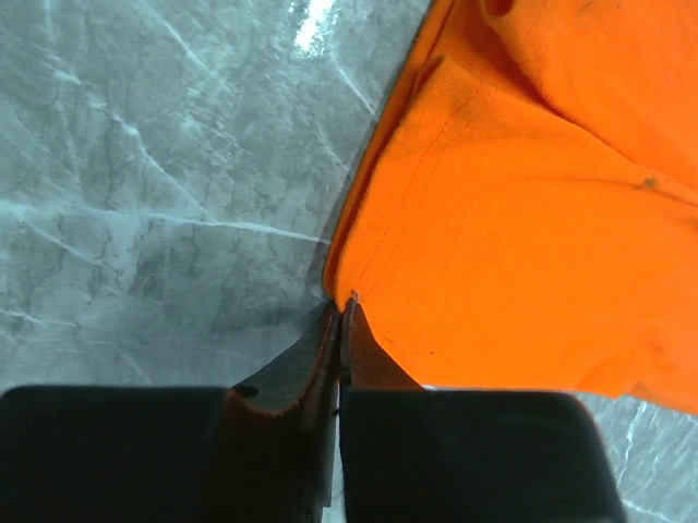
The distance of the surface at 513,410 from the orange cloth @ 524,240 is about 5.7 inches.
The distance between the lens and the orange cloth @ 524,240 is 6.5 inches.
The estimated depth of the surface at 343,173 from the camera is 5.2 inches.
